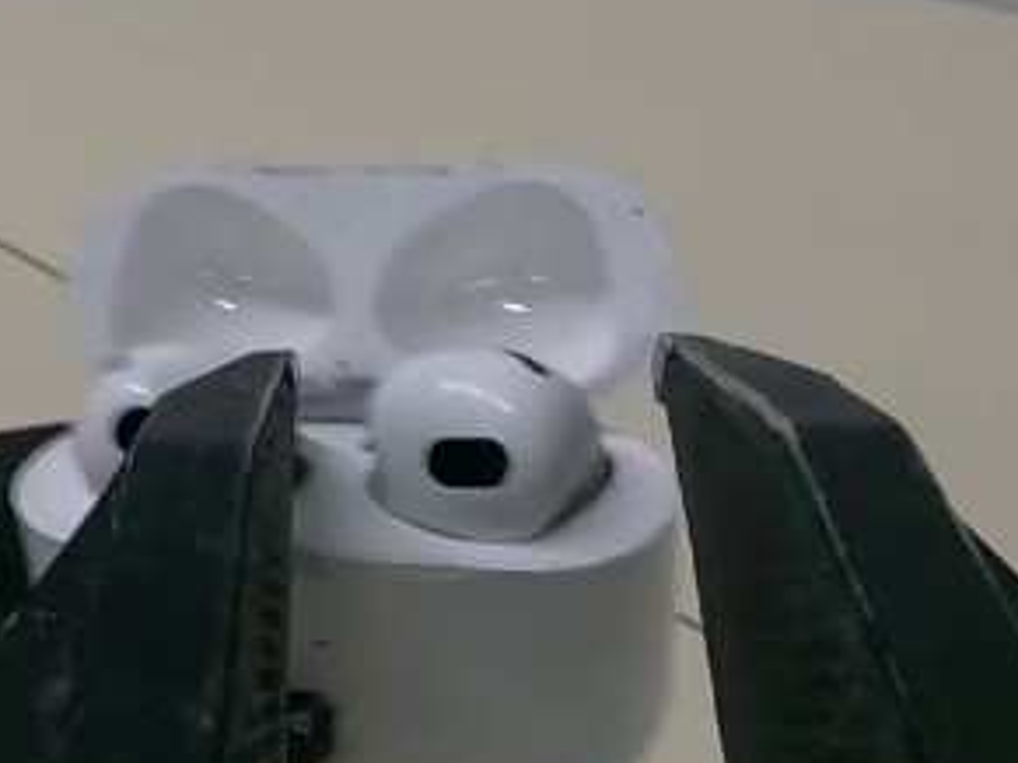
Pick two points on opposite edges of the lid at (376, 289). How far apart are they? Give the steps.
Physical size ≈ 5.3 cm
Edge pixels: (71, 295), (672, 284)
Size in pixels = √((672 - 71)² + (295 - 284)²) = 601 px
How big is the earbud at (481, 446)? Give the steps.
Physical size ≈ 1.7 cm
Edge pixels: (376, 446), (603, 446)
Size in pixels = 603 - 376 = 227 px
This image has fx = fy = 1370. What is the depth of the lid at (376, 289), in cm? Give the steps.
Distance from the camera = focal length × physical size / size in pixels = 1370 × 5.3 / 601 = 12.1 cm
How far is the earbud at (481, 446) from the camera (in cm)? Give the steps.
Distance from the camera = focal length × physical size / size in pixels = 1370 × 1.7 / 227 = 10.3 cm
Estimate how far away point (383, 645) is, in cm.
10.3
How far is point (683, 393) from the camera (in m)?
0.093
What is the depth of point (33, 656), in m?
0.066
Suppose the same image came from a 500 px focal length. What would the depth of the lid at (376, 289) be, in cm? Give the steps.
Distance from the camera = focal length × physical size / size in pixels = 500 × 5.3 / 601 = 4.4 cm
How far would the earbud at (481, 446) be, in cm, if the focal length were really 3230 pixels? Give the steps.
Distance from the camera = focal length × physical size / size in pixels = 3230 × 1.7 / 227 = 24.2 cm
